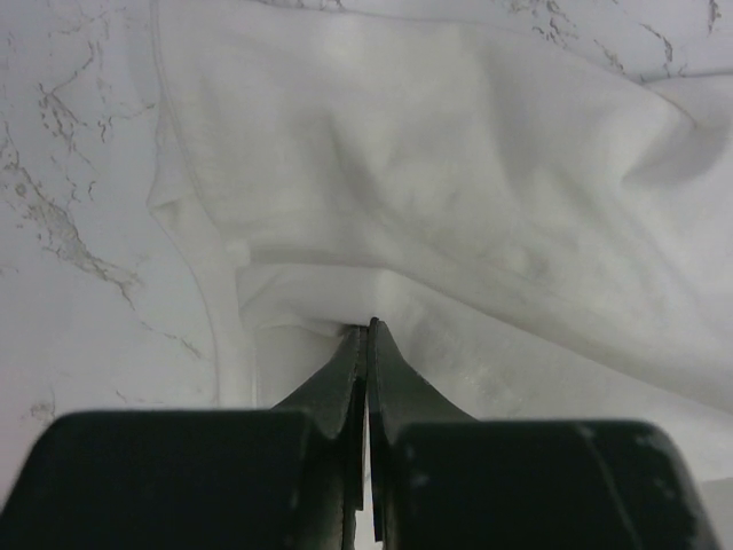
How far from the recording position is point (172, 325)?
17.6 cm

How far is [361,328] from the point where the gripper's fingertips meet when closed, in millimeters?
10

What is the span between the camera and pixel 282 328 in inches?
6.92

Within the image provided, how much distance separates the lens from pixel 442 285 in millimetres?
167

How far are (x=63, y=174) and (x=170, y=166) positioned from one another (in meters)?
0.04

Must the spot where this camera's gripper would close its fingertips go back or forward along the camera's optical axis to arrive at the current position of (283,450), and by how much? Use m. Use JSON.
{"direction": "back", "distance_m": 0.116}

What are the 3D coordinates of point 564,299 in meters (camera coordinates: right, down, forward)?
(0.067, 0.008, 0.157)

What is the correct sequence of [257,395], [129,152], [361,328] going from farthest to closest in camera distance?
[257,395] → [129,152] → [361,328]

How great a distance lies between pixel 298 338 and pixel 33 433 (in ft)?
0.41

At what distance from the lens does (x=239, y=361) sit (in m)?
0.18

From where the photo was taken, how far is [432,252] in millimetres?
163

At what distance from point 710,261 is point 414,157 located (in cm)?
10.9

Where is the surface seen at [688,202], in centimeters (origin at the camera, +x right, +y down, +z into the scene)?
(10.5, -2.5, 14.8)

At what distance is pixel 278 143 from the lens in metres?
0.16

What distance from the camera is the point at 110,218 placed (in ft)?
0.55

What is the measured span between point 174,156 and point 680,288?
18.4 centimetres

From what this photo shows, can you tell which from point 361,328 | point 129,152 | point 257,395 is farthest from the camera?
point 257,395

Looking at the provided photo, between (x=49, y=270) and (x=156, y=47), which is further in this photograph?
(x=49, y=270)

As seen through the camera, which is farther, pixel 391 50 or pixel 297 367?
pixel 297 367

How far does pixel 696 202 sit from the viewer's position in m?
0.15

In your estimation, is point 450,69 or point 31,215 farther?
point 31,215

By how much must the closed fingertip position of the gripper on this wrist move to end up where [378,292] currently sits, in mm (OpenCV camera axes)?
(4, -13, 19)

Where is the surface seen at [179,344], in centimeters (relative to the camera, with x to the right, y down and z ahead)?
(-7.7, 2.7, 17.8)

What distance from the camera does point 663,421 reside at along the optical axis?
6.53 inches

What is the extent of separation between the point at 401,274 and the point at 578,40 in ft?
0.32

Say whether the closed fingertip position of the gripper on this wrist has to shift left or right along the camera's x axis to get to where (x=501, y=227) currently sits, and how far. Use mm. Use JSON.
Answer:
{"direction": "right", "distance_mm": 46}

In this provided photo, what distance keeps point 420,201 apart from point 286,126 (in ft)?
0.18
